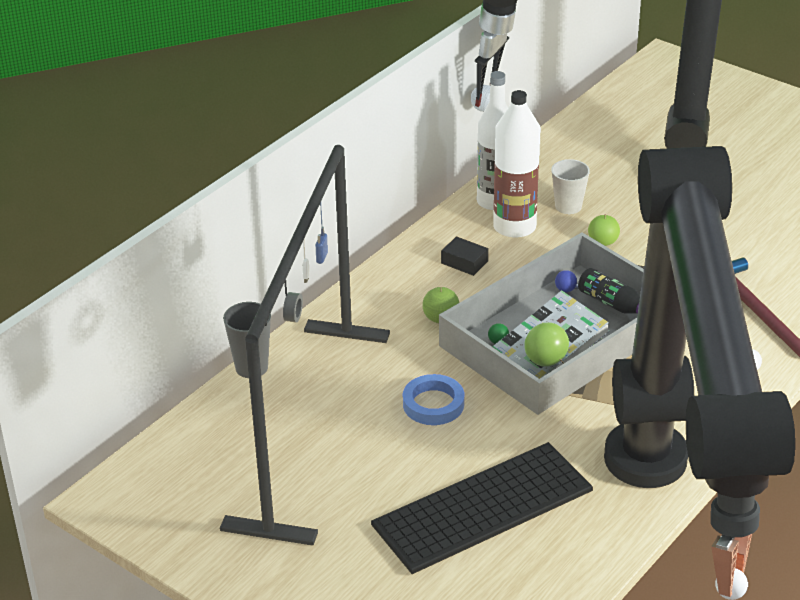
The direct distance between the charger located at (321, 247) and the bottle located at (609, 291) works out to 0.62 m.
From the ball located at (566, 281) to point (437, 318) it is 0.27 m.
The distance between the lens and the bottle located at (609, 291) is 3.19 m.
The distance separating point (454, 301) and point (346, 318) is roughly 0.21 m.
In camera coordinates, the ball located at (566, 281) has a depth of 3.26 m.
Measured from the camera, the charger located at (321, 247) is 2.88 m away.
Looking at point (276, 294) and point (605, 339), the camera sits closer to point (276, 294).
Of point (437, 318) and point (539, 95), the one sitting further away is point (539, 95).
